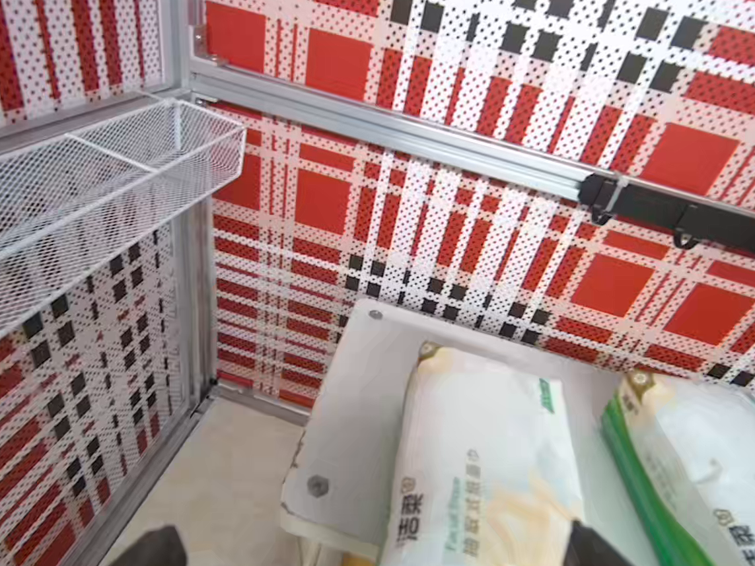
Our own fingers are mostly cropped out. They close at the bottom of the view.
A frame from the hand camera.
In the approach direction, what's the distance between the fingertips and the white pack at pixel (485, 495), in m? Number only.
0.075

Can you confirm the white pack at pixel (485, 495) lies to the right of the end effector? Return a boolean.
True

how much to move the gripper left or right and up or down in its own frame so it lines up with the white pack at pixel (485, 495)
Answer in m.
0.052 right; 0.071 down

